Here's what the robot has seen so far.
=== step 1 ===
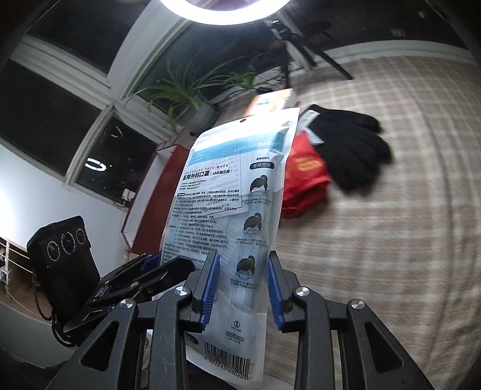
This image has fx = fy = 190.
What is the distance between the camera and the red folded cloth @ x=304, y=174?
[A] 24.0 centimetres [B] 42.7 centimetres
[A] 24.0 centimetres
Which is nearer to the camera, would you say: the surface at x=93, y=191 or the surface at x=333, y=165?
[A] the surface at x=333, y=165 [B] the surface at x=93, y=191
[A] the surface at x=333, y=165
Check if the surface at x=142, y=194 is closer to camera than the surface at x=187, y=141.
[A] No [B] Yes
[B] Yes
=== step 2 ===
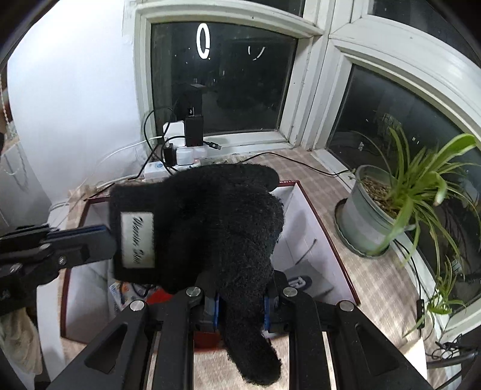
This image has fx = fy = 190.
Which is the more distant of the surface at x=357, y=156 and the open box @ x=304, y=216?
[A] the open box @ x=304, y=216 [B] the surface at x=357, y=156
[B] the surface at x=357, y=156
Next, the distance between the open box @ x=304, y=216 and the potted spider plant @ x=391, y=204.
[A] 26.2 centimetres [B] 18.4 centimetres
[B] 18.4 centimetres
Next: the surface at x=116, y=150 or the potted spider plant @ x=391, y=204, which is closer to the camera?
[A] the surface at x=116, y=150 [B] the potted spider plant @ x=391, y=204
[B] the potted spider plant @ x=391, y=204
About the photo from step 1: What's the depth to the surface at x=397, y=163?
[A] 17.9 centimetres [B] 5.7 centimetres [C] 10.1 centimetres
[A] 17.9 centimetres
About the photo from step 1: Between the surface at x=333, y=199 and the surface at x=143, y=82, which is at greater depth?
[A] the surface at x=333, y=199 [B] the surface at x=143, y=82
[B] the surface at x=143, y=82
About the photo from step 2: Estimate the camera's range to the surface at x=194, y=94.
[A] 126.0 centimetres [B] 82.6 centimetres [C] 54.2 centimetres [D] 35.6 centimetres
[D] 35.6 centimetres
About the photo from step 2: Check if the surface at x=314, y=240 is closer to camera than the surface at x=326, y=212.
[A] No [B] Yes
[B] Yes
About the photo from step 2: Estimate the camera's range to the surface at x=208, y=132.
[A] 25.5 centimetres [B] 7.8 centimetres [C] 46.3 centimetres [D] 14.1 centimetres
[C] 46.3 centimetres
